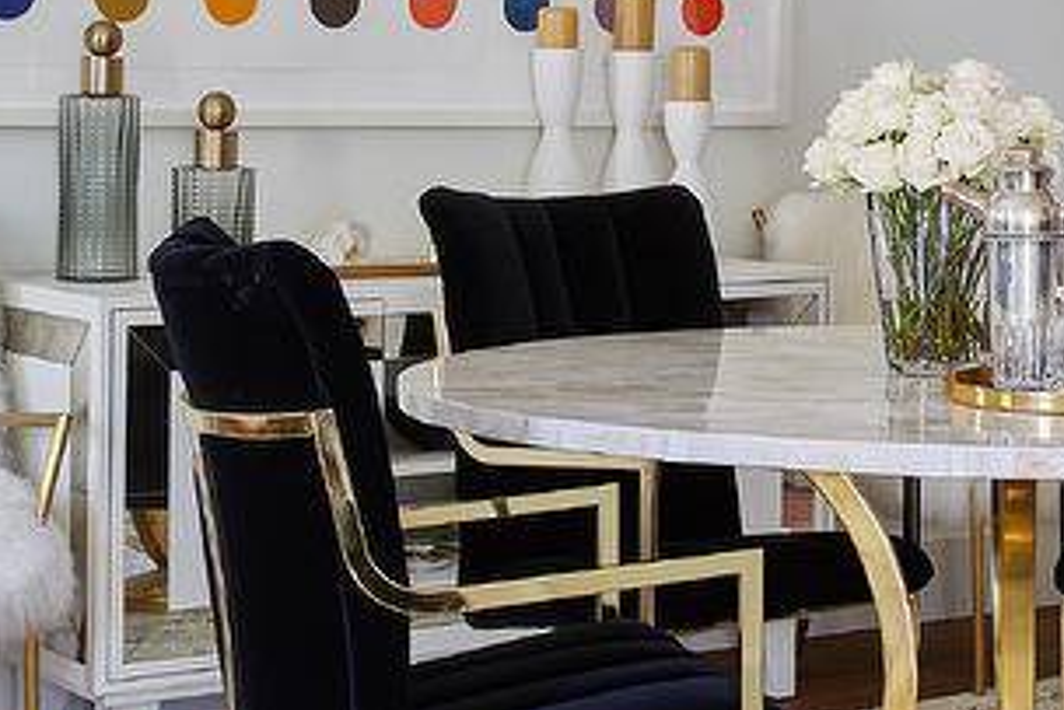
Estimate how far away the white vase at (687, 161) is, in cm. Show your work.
Edge pixels: (707, 103), (707, 222)
Real size ~ 21.9 cm
Size in the image = 222 - 103 = 119 px
Focal length ~ 2770 px
Distance = focal length * real size / size in the image = 2770 * 21.9 / 119 = 509.8 cm
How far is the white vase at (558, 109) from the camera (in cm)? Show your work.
Edge pixels: (558, 47), (557, 194)
Real size ~ 26.6 cm
Size in the image = sqrt((558 - 557)**2 + (194 - 47)**2) = 147 px
Distance = focal length * real size / size in the image = 2770 * 26.6 / 147 = 501.2 cm
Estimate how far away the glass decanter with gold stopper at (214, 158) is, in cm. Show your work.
Edge pixels: (226, 92), (226, 236)
Real size ~ 23.4 cm
Size in the image = 236 - 92 = 144 px
Distance = focal length * real size / size in the image = 2770 * 23.4 / 144 = 450.1 cm
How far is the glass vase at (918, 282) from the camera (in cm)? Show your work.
Edge pixels: (916, 188), (934, 376)
Real size ~ 22.9 cm
Size in the image = sqrt((934 - 916)**2 + (376 - 188)**2) = 189 px
Distance = focal length * real size / size in the image = 2770 * 22.9 / 189 = 335.6 cm
